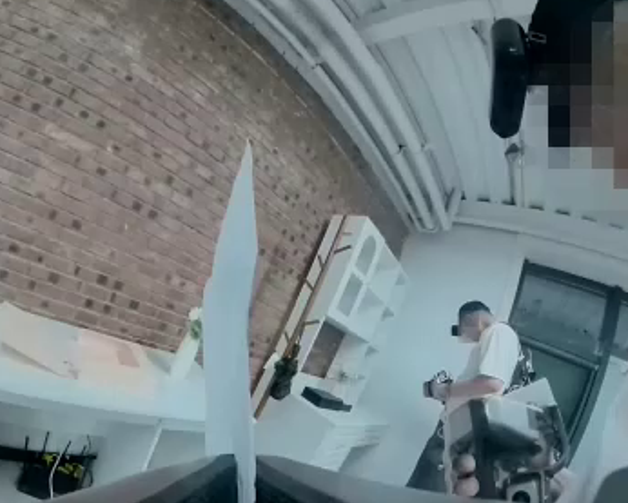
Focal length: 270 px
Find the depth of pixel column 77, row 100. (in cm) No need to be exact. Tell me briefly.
81 cm, roughly.
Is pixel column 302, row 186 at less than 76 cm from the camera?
Nope
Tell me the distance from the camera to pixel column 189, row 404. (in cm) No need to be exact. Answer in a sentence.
It's 72 cm away.
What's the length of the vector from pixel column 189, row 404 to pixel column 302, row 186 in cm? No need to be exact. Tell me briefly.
Around 142 cm, point to point.
